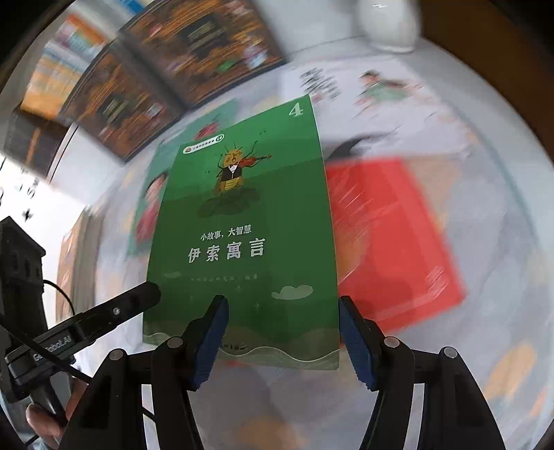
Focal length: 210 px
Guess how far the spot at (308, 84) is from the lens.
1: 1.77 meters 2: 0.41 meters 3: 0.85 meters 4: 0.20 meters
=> 4
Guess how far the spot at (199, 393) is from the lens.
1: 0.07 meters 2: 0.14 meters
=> 2
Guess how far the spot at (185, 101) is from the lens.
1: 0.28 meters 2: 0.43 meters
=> 1
